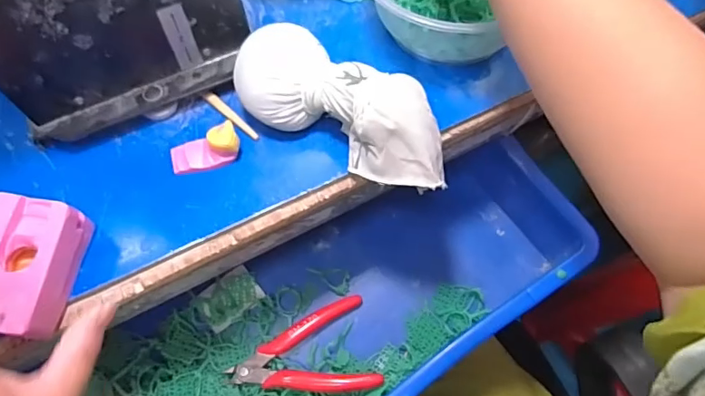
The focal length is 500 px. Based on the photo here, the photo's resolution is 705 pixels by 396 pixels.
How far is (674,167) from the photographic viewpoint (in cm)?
21.8

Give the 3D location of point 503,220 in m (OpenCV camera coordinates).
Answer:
(0.135, 0.020, 0.449)

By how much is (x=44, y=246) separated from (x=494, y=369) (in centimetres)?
38.3

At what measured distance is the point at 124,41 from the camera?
0.985 ft

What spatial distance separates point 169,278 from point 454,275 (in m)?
0.237

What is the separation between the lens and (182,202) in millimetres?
314

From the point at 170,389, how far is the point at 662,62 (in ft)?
1.271

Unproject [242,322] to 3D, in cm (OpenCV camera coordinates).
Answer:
(-9.2, 10.4, 42.2)

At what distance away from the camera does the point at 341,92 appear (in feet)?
0.976

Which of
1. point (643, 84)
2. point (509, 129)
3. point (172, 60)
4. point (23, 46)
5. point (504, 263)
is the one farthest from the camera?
point (504, 263)

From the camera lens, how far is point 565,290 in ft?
2.794

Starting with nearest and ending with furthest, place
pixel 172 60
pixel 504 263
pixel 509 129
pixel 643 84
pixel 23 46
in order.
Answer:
1. pixel 643 84
2. pixel 23 46
3. pixel 172 60
4. pixel 509 129
5. pixel 504 263

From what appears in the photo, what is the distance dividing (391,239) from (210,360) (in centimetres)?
18.1

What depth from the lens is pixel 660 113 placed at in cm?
21.8

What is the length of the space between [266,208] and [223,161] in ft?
0.142

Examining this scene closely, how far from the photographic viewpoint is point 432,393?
423 mm

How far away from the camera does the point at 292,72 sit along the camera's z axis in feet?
1.001

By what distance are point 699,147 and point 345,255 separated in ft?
0.932

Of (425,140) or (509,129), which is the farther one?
(509,129)

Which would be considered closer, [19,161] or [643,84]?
[643,84]

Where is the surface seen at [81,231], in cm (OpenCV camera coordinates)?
(-15.5, 1.9, 28.9)

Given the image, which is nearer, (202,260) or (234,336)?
(202,260)

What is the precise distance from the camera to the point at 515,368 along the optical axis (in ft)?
1.603
